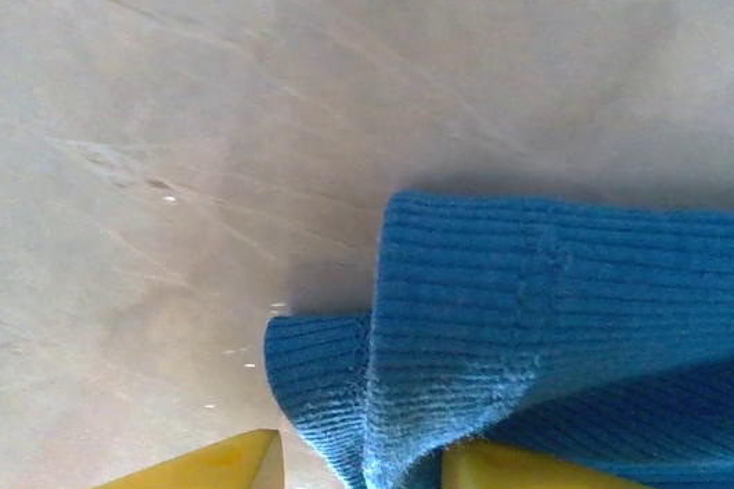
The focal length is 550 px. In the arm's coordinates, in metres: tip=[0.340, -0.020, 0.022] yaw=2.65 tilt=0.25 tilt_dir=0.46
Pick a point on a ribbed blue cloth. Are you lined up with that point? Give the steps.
Ribbed blue cloth: at (625, 341)
Going straight down, the gripper lands at: (362, 458)
Offset right in the picture ≈ 0.032 m
Offset up in the picture ≈ 0.038 m
Picture right, in the arm's axes = (cos(yaw), sin(yaw)) = (cos(2.65), sin(2.65)) = (-0.882, 0.472)
Picture up, in the arm's axes = (-sin(yaw), cos(yaw)) = (-0.472, -0.882)
Move = offset right × picture right + offset up × picture up = 0.032 × (-0.882, 0.472) + 0.038 × (-0.472, -0.882) = (-0.046, -0.018) m
Target = tip + move = (0.340, -0.020) + (-0.046, -0.018) = (0.294, -0.038) m
Length of the move = √((-0.046)² + (-0.018)²) = 0.049 m
Lined up (within 0.02 m)? 0.049 ≥ 0.02, so no
